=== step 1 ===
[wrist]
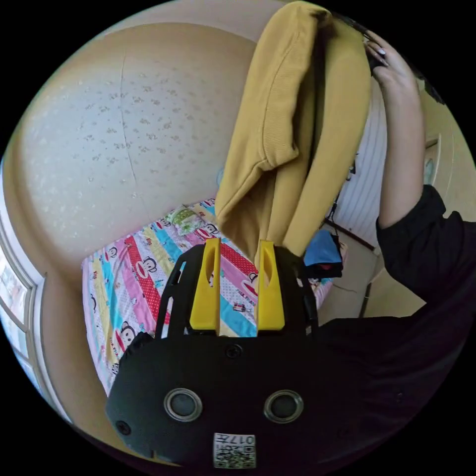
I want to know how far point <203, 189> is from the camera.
190 cm.
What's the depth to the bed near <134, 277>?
105 cm.
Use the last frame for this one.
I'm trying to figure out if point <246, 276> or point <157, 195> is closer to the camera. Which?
Point <246, 276>.
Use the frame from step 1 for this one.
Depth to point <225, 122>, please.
148 cm.
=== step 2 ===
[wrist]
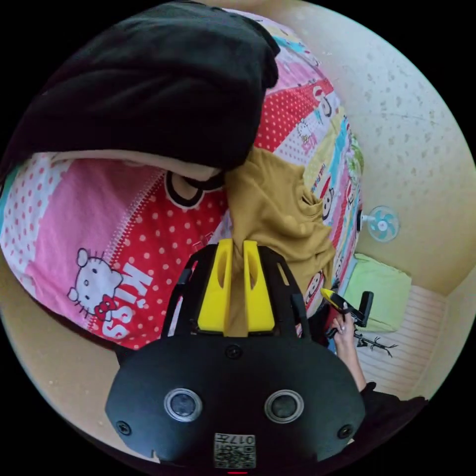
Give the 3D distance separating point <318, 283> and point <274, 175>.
70 cm.
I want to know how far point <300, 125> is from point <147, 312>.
65 cm.
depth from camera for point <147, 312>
19 cm.
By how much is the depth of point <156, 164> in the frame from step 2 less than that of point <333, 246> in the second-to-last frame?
92 cm.
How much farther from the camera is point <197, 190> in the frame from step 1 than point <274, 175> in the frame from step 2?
156 cm.
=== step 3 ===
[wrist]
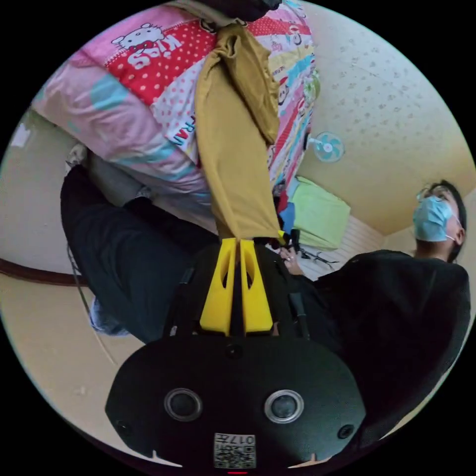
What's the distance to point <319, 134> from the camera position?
133 cm.
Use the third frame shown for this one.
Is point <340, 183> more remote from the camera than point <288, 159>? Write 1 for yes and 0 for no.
1
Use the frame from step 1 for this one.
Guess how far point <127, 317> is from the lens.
78 cm.
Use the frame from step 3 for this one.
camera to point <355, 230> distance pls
254 cm.
